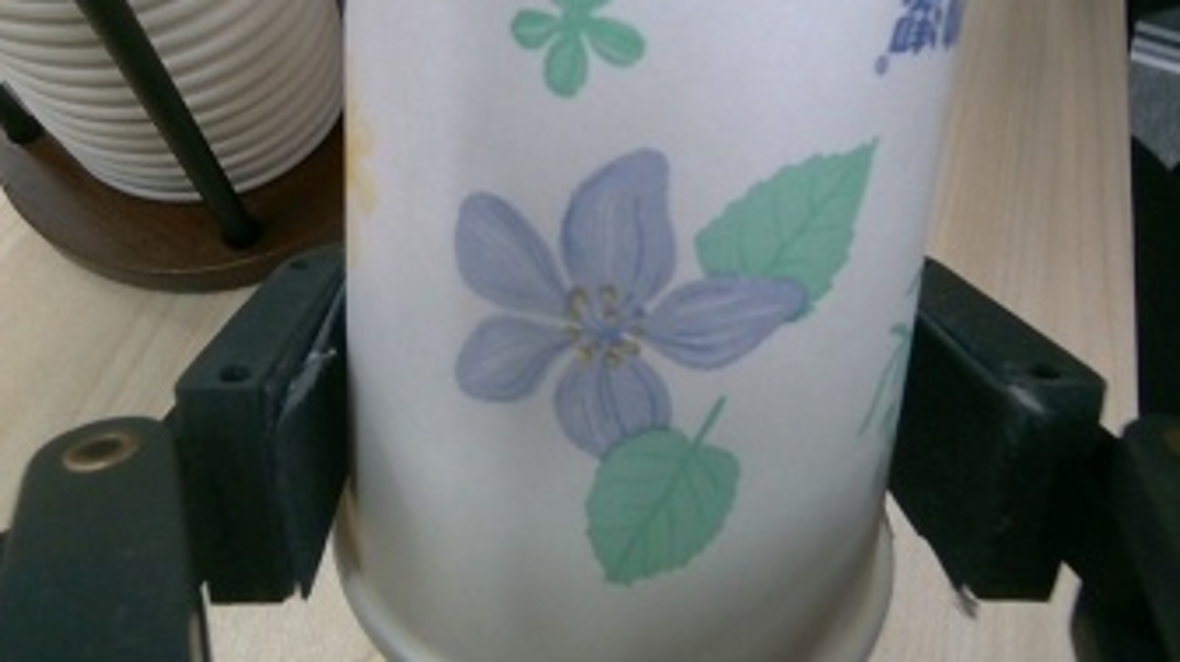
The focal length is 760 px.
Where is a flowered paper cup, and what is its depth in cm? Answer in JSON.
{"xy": [660, 1], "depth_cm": 4.5}
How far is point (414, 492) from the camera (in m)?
0.062
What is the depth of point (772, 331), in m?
0.052
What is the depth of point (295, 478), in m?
0.065
